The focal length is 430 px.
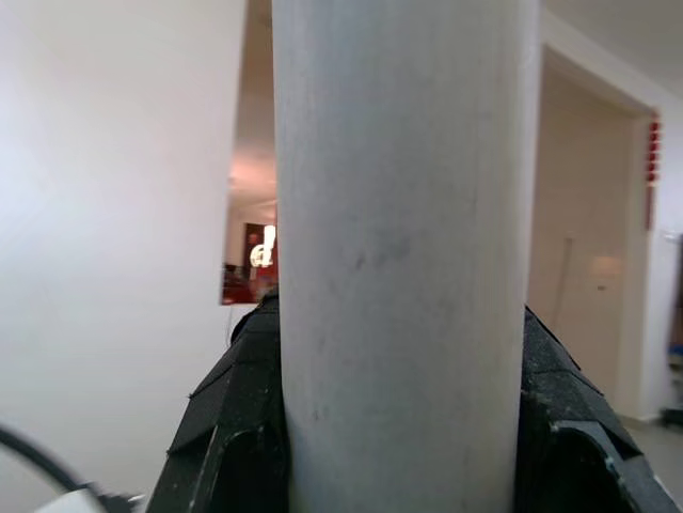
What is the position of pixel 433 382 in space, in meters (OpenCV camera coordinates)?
(0.012, 0.017, 0.055)

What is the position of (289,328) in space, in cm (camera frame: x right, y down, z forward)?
(-0.7, 1.1, 6.0)

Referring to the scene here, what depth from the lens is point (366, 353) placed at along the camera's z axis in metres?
0.054

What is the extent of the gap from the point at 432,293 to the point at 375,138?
0.020m

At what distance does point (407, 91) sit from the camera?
0.054 meters

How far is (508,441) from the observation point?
60 millimetres

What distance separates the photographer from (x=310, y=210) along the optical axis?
0.185 feet

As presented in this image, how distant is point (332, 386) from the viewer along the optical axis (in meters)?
0.056

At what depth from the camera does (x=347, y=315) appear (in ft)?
0.179

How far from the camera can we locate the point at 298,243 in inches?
2.27

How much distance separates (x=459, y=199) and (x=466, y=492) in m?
0.039

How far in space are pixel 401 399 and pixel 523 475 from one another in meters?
0.023

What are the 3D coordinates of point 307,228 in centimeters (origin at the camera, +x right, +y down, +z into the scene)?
(-0.4, -0.3, 5.7)

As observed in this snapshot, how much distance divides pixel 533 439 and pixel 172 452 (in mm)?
49

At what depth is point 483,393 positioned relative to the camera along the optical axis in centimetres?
5.6

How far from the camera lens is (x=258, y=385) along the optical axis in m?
0.063

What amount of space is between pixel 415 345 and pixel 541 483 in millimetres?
27
